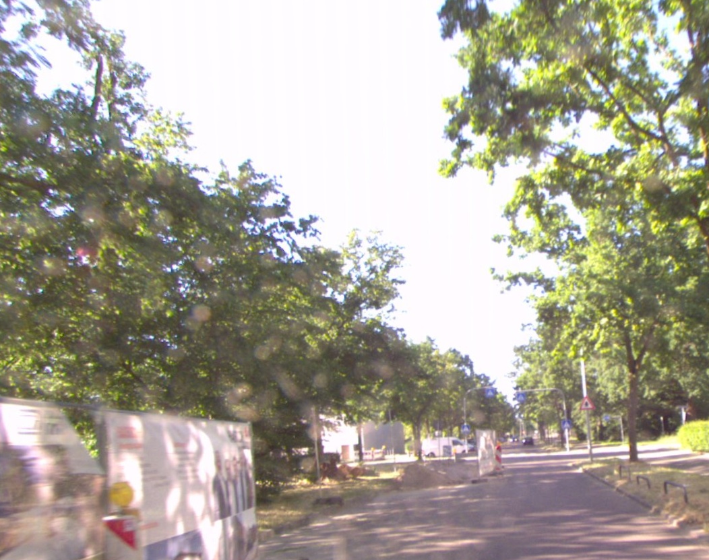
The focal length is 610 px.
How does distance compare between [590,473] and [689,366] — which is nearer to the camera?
[590,473]

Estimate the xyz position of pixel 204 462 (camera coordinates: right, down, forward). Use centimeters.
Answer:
(-147, 185, 670)

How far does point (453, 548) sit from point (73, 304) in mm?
9659

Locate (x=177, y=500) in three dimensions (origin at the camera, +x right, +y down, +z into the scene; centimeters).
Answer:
(-159, 203, 606)

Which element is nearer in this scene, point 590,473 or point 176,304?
point 176,304

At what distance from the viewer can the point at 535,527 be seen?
1014cm

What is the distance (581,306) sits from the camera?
57.1ft

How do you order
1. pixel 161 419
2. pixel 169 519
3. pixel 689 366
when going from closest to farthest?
pixel 169 519 < pixel 161 419 < pixel 689 366

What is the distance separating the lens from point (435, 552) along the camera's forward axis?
868 centimetres

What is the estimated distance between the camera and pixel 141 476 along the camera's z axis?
18.4ft

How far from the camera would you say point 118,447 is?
5.47 meters

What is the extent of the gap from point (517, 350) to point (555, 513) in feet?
223

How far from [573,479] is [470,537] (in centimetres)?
1338

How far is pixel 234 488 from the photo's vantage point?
7.59 meters

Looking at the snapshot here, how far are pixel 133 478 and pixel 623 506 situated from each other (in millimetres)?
10781

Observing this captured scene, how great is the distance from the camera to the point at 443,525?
37.9 feet

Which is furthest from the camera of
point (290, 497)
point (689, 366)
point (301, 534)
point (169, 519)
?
point (689, 366)

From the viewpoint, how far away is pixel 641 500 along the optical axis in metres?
12.2

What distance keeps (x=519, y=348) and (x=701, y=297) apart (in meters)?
59.4

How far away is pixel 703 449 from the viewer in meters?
25.8

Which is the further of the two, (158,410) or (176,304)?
(158,410)

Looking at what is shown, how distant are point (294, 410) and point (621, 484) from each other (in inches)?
411

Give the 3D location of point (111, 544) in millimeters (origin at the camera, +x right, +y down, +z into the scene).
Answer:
(-1721, 1924, 4831)
